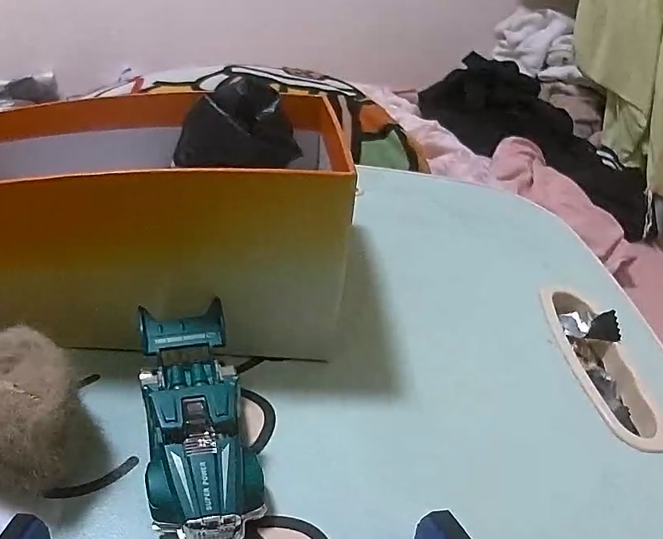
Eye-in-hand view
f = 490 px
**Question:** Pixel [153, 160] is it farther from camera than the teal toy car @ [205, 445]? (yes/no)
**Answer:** yes

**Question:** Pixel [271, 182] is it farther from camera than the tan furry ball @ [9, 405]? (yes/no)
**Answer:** yes

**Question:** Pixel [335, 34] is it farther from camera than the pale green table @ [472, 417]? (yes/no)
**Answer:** yes

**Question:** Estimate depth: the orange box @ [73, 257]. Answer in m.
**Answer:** It's 0.138 metres away.

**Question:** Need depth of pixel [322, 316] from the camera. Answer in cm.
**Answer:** Around 16.1 centimetres.

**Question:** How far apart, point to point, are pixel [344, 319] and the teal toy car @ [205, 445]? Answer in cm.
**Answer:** They're about 9.7 centimetres apart.

